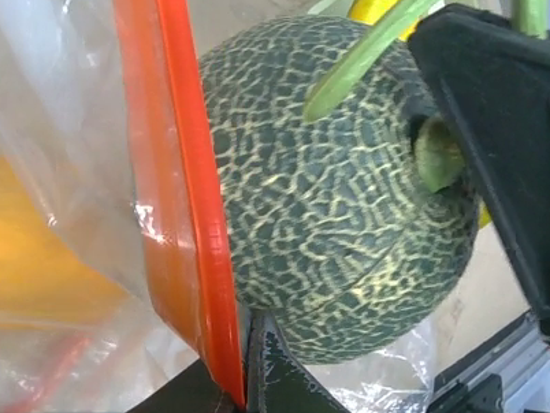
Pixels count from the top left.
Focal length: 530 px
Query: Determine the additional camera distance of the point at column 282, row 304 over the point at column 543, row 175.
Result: 0.9 inches
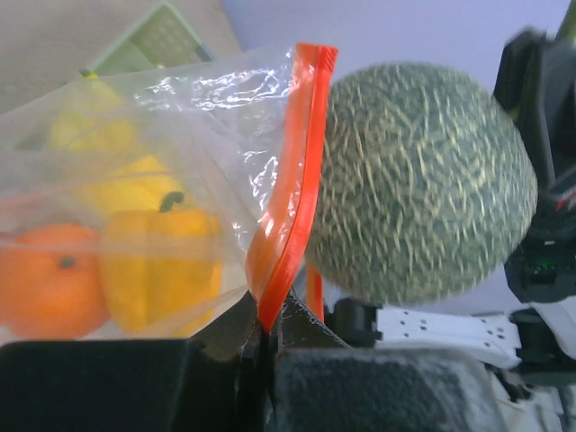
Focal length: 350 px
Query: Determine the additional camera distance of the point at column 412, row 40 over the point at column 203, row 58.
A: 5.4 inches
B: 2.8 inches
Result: A: 5.4 inches
